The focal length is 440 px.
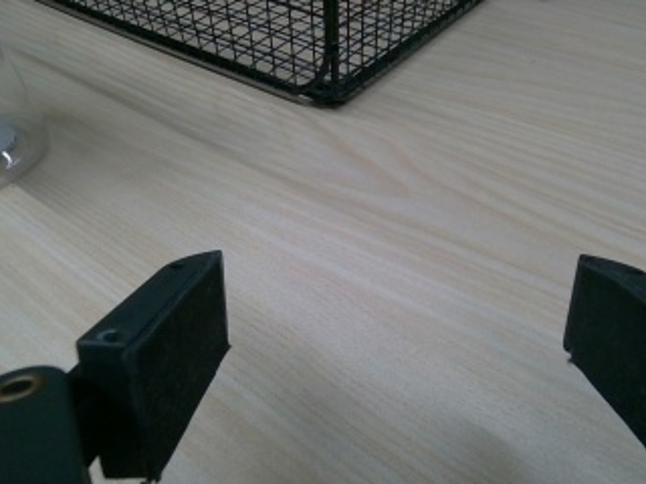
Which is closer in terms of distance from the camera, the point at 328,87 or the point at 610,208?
the point at 610,208

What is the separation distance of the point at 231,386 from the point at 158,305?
2.58 inches

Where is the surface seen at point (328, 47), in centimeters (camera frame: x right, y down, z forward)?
(0.3, -9.5, 21.3)

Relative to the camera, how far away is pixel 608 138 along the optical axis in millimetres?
199

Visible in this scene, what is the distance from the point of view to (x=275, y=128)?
212mm

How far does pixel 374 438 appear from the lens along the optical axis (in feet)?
0.38

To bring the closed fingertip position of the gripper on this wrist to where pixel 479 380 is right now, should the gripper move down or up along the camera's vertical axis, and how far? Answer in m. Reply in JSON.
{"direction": "down", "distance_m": 0.033}

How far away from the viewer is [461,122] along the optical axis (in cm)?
21.2

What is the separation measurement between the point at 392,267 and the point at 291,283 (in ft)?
0.12

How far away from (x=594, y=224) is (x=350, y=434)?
4.82 inches

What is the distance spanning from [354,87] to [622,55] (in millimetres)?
174

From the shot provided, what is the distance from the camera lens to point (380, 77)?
0.24 m

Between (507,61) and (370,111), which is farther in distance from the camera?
(507,61)

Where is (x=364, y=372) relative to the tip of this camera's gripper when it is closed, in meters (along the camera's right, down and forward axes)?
(-0.004, 0.031, 0.015)

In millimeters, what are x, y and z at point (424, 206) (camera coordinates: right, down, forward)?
(41, -14, 172)

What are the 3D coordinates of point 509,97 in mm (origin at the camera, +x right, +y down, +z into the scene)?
(99, -77, 226)

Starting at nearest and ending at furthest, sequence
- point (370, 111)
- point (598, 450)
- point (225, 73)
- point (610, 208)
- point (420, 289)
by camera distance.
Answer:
point (598, 450) < point (420, 289) < point (610, 208) < point (370, 111) < point (225, 73)

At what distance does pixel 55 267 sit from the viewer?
15.9cm

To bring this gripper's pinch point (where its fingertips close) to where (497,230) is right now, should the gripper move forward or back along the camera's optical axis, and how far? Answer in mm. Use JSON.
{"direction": "forward", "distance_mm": 50}

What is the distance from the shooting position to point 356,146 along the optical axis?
0.20 meters

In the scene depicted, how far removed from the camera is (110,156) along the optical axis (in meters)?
0.20

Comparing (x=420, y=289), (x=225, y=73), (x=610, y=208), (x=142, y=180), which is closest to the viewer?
(x=420, y=289)

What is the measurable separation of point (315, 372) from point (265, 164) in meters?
0.10

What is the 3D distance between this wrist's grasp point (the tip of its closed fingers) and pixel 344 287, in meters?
0.04

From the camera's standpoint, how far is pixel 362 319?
13.9 centimetres

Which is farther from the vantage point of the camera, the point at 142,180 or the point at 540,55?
the point at 540,55

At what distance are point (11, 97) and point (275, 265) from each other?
0.18 m
